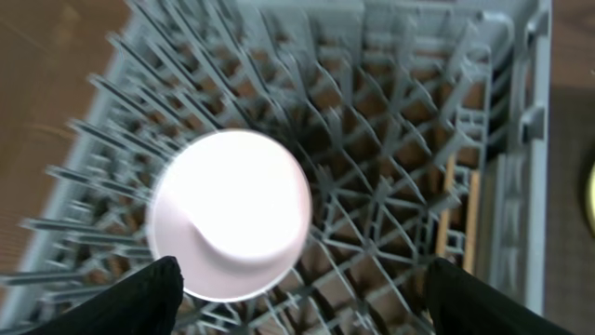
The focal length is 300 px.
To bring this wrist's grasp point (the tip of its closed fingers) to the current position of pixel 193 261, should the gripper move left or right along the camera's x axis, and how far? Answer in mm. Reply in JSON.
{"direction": "left", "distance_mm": 84}

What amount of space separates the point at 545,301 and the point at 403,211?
14.8 cm

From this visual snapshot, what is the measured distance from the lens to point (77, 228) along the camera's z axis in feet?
1.15

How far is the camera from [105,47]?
466 millimetres

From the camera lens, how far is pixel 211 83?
402mm

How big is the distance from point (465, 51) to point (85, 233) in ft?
1.56

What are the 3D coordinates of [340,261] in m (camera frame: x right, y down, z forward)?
(0.043, 0.097, 0.316)

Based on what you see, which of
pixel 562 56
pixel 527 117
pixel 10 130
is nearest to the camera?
pixel 527 117

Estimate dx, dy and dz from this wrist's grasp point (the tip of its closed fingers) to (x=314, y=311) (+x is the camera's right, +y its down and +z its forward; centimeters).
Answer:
(1.6, 11.2, 21.2)

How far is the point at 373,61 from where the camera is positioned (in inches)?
14.71

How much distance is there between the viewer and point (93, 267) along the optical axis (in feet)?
1.14

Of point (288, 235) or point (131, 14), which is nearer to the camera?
point (288, 235)

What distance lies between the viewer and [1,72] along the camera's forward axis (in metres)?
0.41

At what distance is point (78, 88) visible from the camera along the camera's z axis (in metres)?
0.45

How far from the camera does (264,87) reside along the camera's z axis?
1.220 ft

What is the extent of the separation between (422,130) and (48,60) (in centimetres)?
56.2

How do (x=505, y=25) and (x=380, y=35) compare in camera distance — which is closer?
(x=505, y=25)

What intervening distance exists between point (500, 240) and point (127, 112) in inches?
17.67

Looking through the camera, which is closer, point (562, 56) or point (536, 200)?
point (536, 200)

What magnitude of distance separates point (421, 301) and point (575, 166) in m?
0.21

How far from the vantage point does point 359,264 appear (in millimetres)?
315

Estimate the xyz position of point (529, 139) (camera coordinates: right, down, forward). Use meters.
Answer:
(0.187, -0.024, 0.243)

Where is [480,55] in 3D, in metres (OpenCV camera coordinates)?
(0.209, -0.130, 0.346)

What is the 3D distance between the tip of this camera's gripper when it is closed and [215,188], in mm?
186

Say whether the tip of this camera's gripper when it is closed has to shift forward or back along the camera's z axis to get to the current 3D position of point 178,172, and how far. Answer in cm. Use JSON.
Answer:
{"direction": "forward", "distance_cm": 15.4}

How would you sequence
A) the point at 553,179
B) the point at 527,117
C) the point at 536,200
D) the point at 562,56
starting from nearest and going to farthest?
the point at 536,200 < the point at 527,117 < the point at 553,179 < the point at 562,56

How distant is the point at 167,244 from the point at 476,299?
0.22 m
